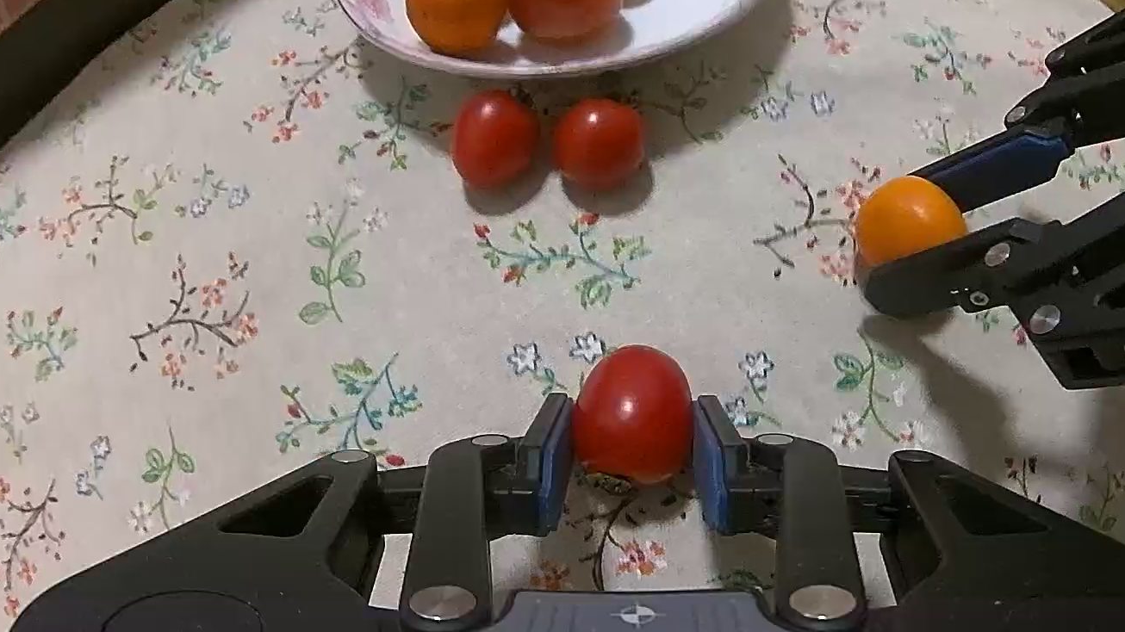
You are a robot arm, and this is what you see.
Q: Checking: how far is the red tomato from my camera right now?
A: 13.3 centimetres.
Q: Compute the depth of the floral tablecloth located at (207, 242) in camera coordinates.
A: 19.0 centimetres.
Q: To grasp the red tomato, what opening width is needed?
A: 2.6 centimetres.
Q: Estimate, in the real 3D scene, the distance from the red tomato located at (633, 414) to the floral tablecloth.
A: 16.5 centimetres.
